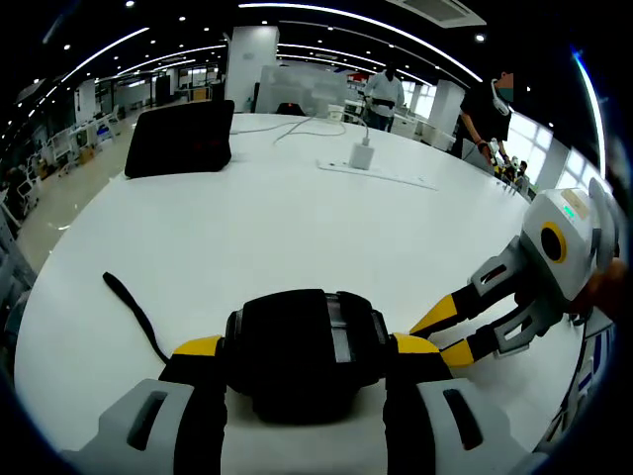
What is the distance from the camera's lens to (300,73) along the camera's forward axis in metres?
0.81

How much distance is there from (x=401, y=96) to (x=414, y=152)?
245.7 cm

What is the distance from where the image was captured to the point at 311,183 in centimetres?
34.7

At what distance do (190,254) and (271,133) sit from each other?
1.648ft

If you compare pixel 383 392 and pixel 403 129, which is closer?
pixel 383 392

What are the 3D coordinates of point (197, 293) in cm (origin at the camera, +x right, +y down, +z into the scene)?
(-10.7, 4.8, 17.2)

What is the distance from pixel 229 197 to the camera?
0.944ft

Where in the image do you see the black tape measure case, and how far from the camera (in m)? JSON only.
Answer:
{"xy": [302, 350], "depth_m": 0.073}

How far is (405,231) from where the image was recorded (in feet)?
0.94

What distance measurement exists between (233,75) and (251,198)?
493.1 centimetres

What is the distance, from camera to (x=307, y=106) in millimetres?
893

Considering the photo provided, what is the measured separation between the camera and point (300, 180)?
0.35 m

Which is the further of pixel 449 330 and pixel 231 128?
pixel 231 128

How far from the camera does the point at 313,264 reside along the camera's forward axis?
0.22m

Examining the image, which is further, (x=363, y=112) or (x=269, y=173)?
(x=363, y=112)

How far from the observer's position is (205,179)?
32.0cm

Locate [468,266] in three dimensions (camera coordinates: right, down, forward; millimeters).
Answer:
(240, 38, 252)

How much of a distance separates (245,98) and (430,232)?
4.84m
